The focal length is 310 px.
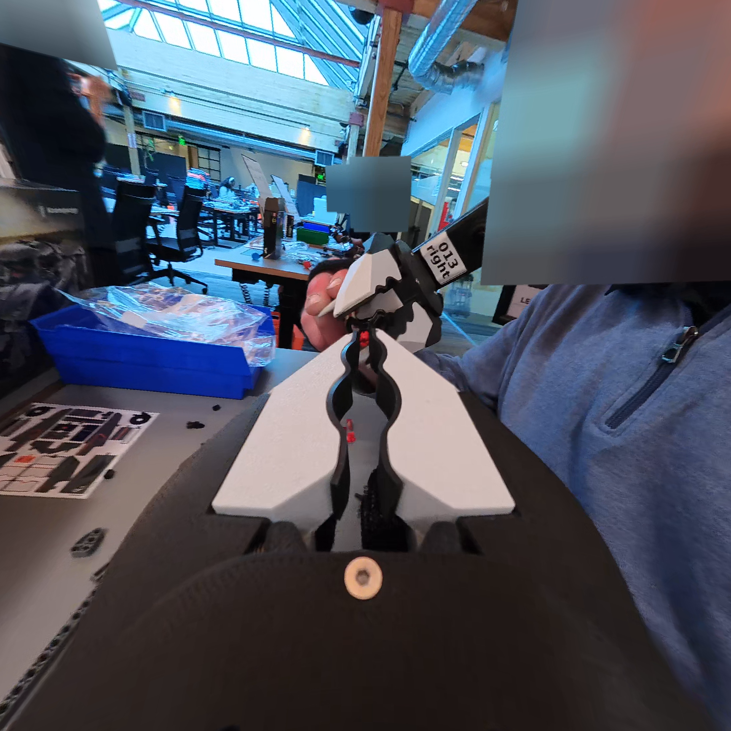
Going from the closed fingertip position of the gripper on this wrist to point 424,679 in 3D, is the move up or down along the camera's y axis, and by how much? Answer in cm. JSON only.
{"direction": "down", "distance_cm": 5.6}

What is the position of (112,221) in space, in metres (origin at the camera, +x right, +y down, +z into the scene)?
(-1.506, -0.857, 1.829)

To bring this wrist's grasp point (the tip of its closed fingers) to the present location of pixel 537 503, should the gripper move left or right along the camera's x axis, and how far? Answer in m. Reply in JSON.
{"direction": "right", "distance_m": 0.036}

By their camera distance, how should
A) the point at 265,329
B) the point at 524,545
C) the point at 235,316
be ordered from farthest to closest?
the point at 265,329, the point at 235,316, the point at 524,545

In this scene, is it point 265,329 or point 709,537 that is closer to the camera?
point 709,537

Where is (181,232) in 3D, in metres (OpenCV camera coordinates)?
(-1.700, -1.231, 2.838)

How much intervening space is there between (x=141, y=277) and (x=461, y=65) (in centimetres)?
437.4

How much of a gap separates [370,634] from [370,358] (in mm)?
97

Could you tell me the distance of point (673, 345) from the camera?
22.5 cm

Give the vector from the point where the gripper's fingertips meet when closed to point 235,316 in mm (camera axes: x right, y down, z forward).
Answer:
(-232, -73, 396)

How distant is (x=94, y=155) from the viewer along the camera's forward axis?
3.109 ft

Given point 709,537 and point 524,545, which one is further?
point 709,537

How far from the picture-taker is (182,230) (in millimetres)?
2835

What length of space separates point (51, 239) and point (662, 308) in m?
0.77

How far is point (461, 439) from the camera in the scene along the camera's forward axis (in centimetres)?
7.9

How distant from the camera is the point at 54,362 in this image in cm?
45.2

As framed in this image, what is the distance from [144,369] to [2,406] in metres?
0.17

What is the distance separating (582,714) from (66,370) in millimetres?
635

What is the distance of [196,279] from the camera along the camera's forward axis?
335.8 centimetres

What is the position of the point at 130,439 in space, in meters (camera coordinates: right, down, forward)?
(-0.304, 0.095, 0.397)

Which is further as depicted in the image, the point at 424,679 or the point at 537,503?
the point at 537,503

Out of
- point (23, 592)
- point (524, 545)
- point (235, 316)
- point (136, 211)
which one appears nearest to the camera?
point (524, 545)

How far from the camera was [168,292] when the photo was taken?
0.58m

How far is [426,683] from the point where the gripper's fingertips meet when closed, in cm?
12.6

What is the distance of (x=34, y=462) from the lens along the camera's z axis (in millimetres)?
345

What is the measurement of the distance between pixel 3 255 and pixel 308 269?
1.41 m

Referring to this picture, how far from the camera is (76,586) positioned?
25.1 centimetres
